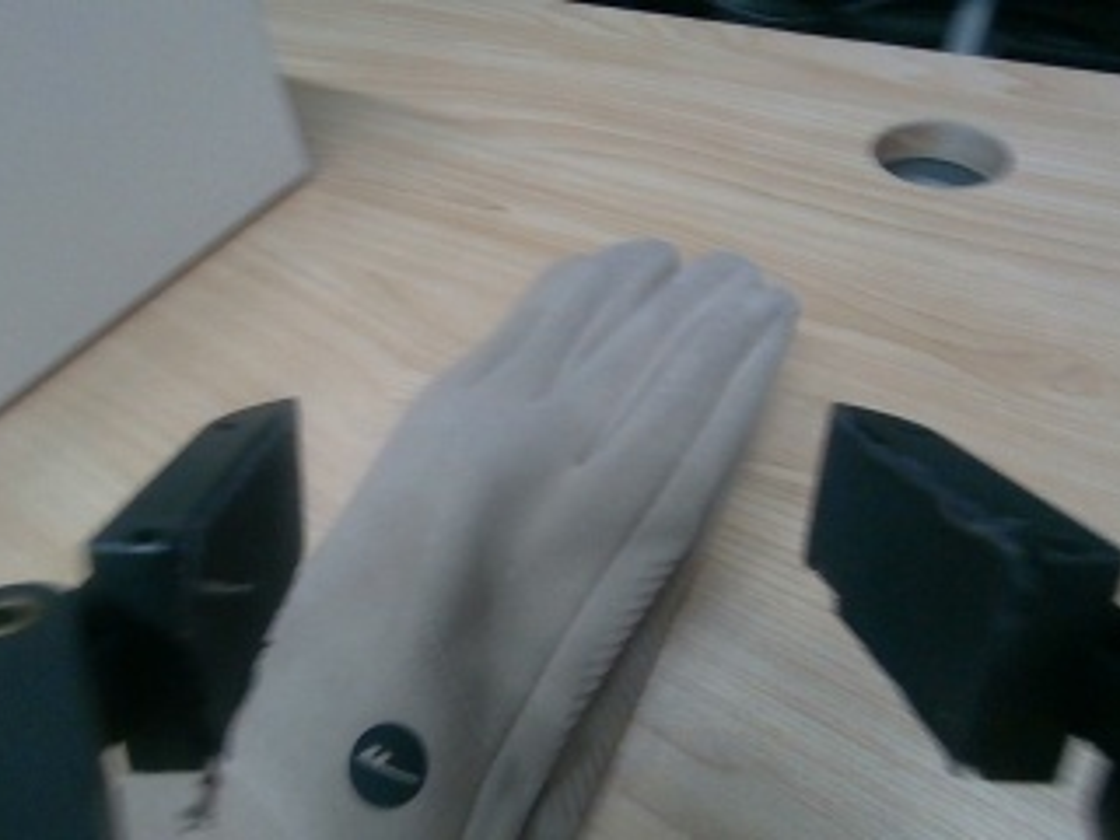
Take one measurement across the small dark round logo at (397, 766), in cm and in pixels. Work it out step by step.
Real size ≈ 1.5 cm
Edge pixels: (351, 766), (425, 766)
Size in the image = 425 - 351 = 74 px
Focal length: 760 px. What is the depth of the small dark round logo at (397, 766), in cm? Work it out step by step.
Depth = focal length × real size / size in the image = 760 × 1.5 / 74 = 15.4 cm
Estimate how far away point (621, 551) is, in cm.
19.1
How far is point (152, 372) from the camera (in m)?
0.275
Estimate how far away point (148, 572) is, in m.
0.067
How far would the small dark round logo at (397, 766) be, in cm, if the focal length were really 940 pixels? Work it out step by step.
Depth = focal length × real size / size in the image = 940 × 1.5 / 74 = 19.1 cm
